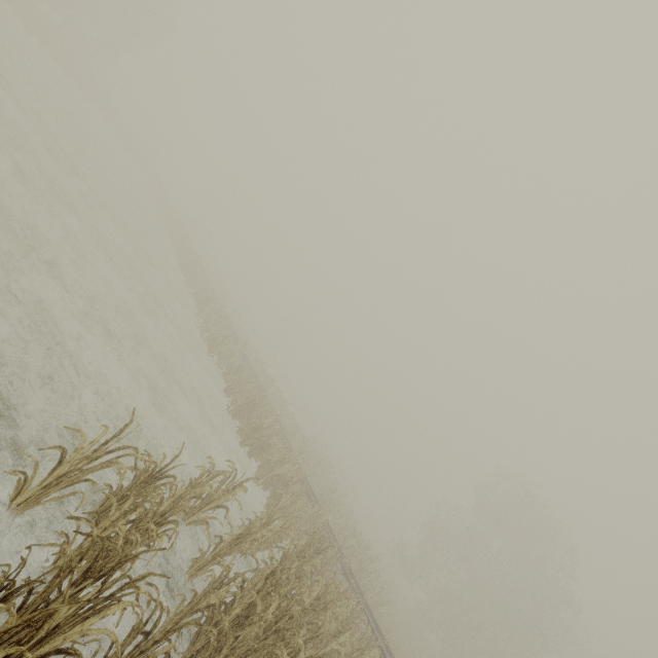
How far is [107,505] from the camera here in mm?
4797

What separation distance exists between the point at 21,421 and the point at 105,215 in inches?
630

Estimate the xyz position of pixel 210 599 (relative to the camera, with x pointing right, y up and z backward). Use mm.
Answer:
(-1730, -3947, -4793)

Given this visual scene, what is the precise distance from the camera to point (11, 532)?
3.88 metres

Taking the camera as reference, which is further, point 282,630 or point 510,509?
point 510,509

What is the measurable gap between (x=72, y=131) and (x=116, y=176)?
18.3 feet

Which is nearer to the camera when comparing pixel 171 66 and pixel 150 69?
pixel 150 69

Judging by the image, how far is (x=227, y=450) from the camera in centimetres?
1277

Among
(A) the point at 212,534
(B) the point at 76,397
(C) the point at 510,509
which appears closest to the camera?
(B) the point at 76,397

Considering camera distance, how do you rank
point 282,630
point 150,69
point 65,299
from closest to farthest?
point 282,630 → point 65,299 → point 150,69

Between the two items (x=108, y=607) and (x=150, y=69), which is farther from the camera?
(x=150, y=69)

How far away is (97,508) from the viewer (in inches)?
187

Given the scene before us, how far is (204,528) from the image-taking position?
778cm

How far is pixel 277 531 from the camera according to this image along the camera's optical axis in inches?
348
